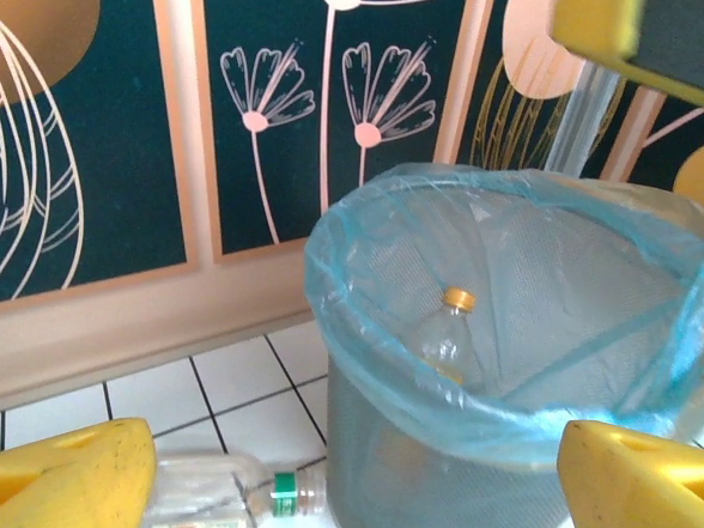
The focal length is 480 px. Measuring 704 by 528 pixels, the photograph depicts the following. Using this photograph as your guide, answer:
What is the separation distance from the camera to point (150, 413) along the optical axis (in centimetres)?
52.1

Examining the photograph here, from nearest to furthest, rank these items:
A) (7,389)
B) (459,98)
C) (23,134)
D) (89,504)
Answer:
1. (89,504)
2. (23,134)
3. (7,389)
4. (459,98)

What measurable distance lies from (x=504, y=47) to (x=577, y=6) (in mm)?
525

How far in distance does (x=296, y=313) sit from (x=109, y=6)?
0.432 m

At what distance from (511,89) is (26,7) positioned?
57.1cm

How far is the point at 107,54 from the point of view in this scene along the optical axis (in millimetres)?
412

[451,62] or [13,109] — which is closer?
[13,109]

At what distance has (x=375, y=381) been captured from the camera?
25.2 centimetres

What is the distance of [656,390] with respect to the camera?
0.248m

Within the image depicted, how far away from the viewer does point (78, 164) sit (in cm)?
44.9

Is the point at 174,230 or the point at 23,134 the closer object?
the point at 23,134

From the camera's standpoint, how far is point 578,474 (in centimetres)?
8.7

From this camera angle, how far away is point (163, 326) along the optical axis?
23.62 inches

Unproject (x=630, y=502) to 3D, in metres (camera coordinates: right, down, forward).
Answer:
(0.042, 0.036, 0.071)

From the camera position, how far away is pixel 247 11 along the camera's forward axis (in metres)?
0.448

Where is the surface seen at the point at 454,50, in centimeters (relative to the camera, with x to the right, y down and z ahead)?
(12.7, -26.4, 58.8)

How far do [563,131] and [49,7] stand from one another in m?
0.704

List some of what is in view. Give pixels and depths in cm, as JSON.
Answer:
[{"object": "liner bag", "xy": [508, 411], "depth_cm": 21.5}, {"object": "green-capped bottle", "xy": [226, 507], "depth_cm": 42.7}]
